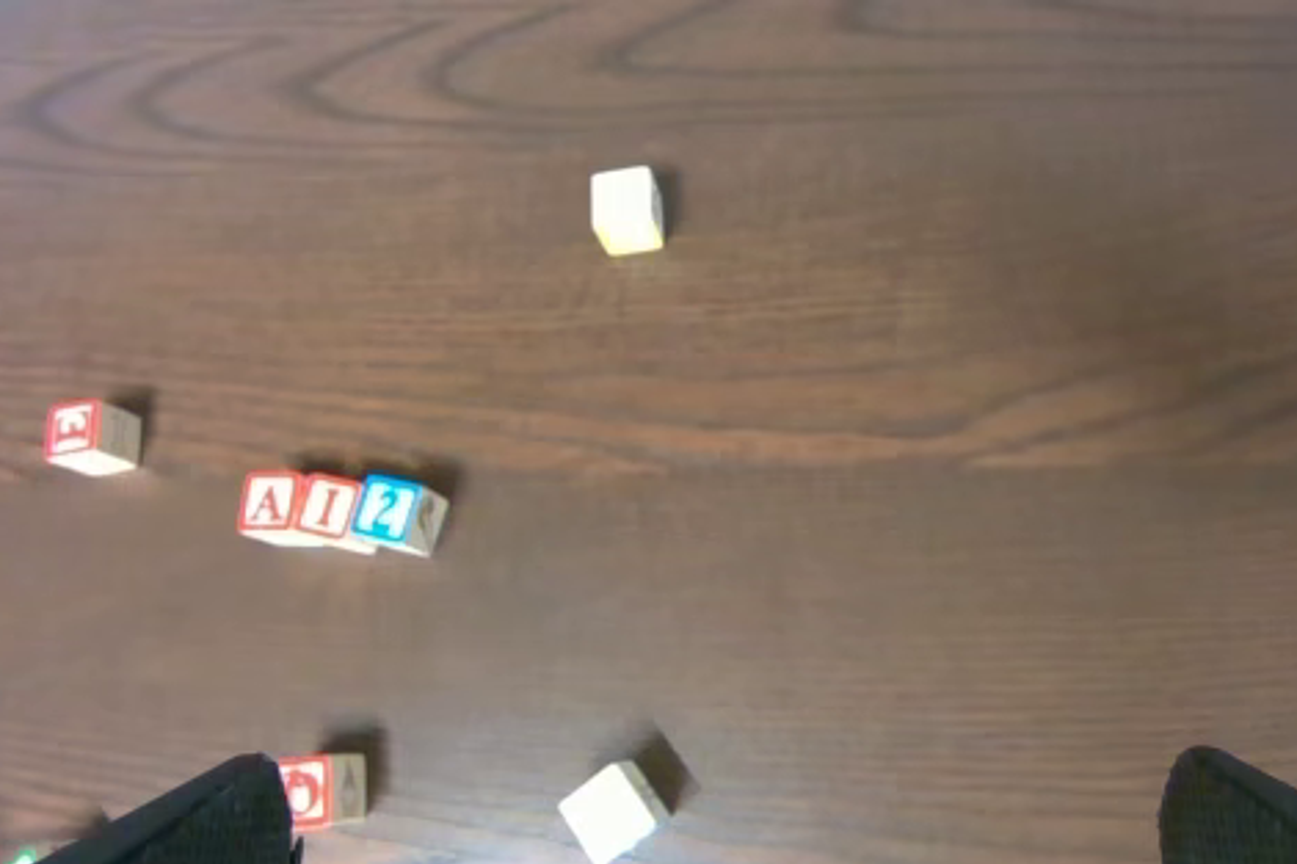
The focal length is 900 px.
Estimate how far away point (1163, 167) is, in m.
0.430
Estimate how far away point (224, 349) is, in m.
0.499
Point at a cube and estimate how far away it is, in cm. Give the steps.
Pixel: (625, 191)
Endpoints: (620, 168), (632, 253)
Size in pixels = √((632 - 620)² + (253 - 168)²) = 86 px
Physical size ≈ 4.1 cm
Depth = focal length · physical size / size in pixels = 900 · 4.1 / 86 = 42.9 cm
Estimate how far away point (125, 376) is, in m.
0.507
